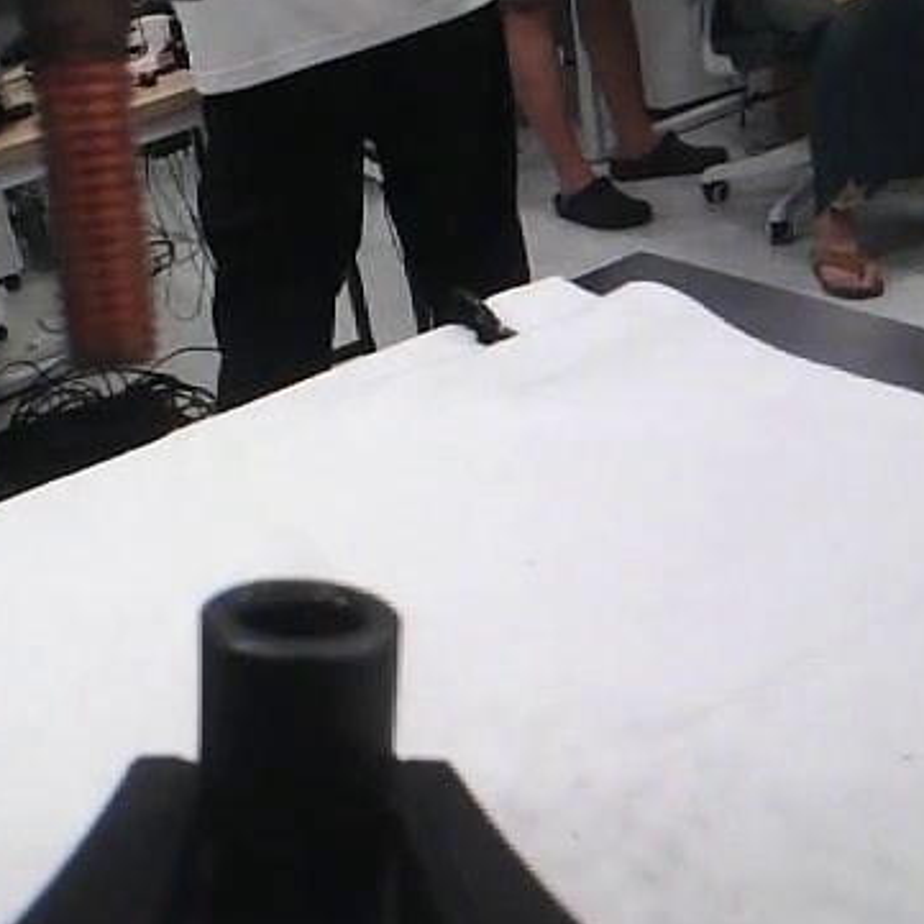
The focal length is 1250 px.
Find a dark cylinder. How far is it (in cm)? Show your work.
Position in the image: (298, 756)
Endpoints: (202, 790), (386, 794)
Span in pixels = √((386 − 202)² + (794 − 790)²) = 184 px
Physical span ≈ 1.6 cm
Depth = focal length × physical span ÷ span in pixels = 1250 × 1.6 ÷ 184 = 10.9 cm
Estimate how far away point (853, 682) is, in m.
0.453
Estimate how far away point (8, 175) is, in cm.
167.5
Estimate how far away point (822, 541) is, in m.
0.531
